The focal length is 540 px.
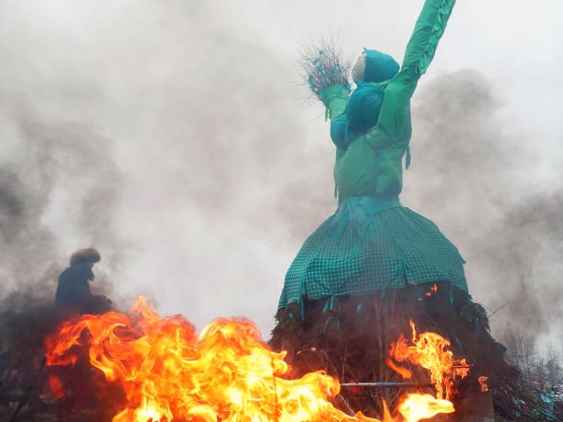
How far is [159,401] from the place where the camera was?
15.1 ft

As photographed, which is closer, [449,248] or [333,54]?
[449,248]

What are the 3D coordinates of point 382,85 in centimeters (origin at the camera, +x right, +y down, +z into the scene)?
(165, -204, 861)

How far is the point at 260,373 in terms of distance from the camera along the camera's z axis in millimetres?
4405

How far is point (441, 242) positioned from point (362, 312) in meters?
1.67

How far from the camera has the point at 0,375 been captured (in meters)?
8.62

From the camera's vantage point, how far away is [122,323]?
220 inches

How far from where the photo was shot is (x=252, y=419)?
4.19 m

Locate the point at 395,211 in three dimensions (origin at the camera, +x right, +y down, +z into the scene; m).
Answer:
(1.78, 0.00, 8.26)

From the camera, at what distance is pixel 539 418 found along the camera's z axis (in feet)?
29.0

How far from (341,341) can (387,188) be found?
8.18 ft

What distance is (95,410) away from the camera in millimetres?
6469

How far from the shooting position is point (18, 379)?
288 inches

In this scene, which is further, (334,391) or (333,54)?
(333,54)

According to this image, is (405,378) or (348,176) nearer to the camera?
(405,378)

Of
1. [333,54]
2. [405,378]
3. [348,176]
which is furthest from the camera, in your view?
[333,54]

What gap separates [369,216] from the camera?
8168 mm

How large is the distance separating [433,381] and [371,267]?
175 centimetres

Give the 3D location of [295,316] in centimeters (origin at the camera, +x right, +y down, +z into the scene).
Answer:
(23, 159, 817)

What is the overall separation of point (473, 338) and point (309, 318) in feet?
8.23

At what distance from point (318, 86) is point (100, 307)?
215 inches

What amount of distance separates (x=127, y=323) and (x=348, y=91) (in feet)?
21.1

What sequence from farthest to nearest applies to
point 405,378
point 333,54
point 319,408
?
point 333,54, point 405,378, point 319,408
